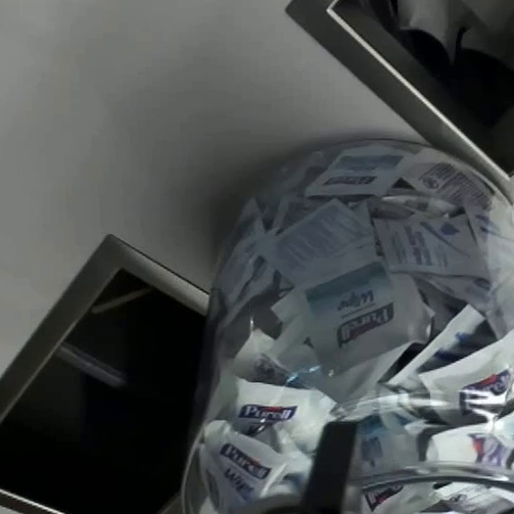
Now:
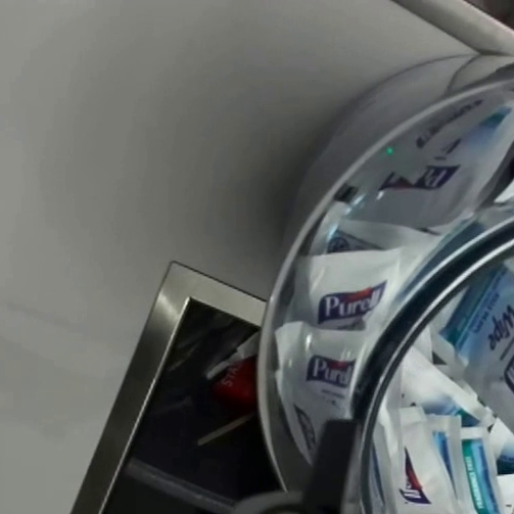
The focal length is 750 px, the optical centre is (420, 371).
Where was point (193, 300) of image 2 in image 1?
[123, 270]
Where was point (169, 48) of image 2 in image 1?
[139, 64]
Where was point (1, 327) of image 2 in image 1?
out of view
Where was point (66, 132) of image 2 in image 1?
[26, 110]
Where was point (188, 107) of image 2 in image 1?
[148, 117]
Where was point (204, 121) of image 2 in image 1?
[161, 131]
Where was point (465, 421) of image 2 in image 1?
hidden
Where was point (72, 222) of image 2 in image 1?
[18, 184]
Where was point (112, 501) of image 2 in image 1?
[18, 403]
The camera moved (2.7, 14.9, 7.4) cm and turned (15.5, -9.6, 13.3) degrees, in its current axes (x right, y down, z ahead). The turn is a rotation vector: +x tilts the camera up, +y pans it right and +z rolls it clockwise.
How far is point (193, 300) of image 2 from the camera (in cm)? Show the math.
In image 1: (123, 270)
Lens distortion: small
With the camera's turn undone = (123, 270) rotated by (-15.5, 9.6, -13.3) degrees = (266, 527)
Parallax in y = 527 - 300 = 227 px
Pixels from centre = 527 - 371 = 156 px
Depth = (focal length * move down - pixels from centre * move ahead) / parallax = (750 * 14.9 - 156 * 7.4) / 227 = (11175 - 1154.4) / 227 = 10020.6 / 227 = 44.1 cm
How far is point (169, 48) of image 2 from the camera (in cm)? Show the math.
In image 1: (139, 64)
Lens distortion: small
With the camera's turn undone = (139, 64) rotated by (-15.5, 9.6, -13.3) degrees = (253, 340)
Parallax in y = 340 - 48 = 292 px
Pixels from centre = 340 - 371 = -31 px
Depth = (focal length * move down - pixels from centre * move ahead) / parallax = (750 * 14.9 - (-31) * 7.4) / 292 = (11175 - (-229.4)) / 292 = 11404.4 / 292 = 39.1 cm
